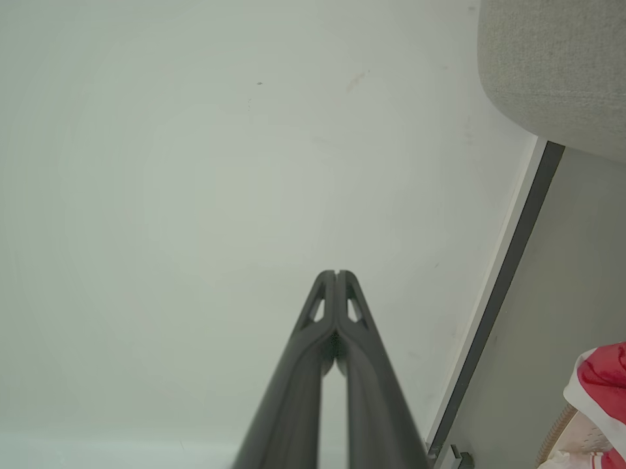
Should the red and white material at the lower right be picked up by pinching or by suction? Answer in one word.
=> Pinching
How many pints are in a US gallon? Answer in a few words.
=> Eight pints
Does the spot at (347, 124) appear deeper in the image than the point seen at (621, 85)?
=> Yes
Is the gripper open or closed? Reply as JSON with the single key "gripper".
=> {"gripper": "closed"}
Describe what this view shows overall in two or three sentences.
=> The camera looks past a grey two-fingered gripper at a plain, pale surface with a few faint marks on it. A dark strip runs along the right edge of that surface, with a grey area beyond it. A rounded grey fabric-covered object is at the top right, and some red and white material is at the lower right.
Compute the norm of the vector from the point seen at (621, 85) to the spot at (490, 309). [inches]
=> Around 27.8 inches
